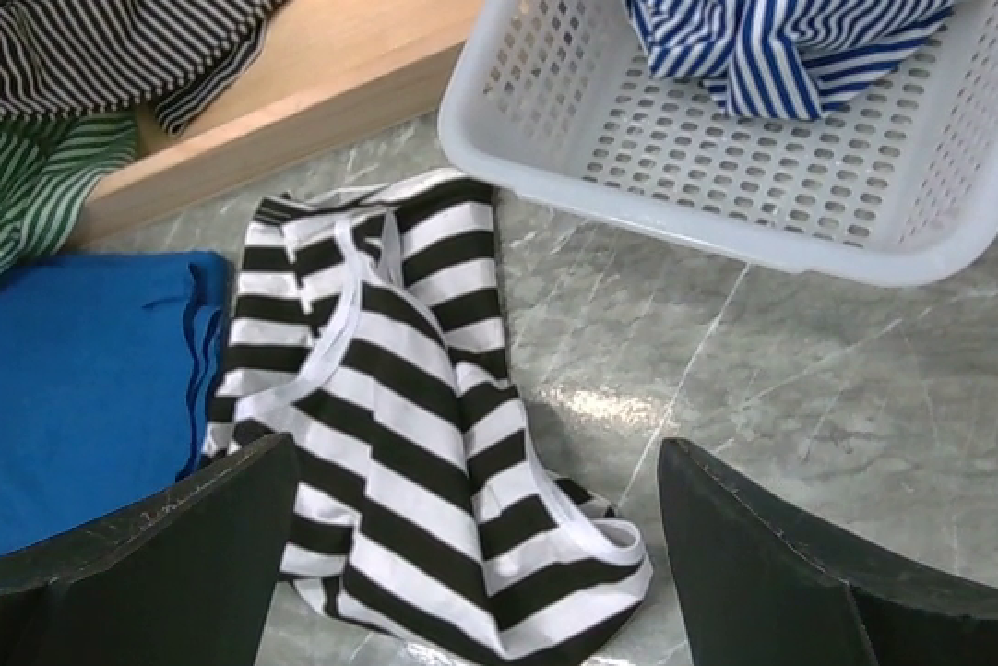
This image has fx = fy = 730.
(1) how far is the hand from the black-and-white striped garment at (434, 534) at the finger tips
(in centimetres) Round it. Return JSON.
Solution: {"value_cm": 25}
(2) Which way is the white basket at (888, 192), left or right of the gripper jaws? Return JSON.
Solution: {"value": "right"}
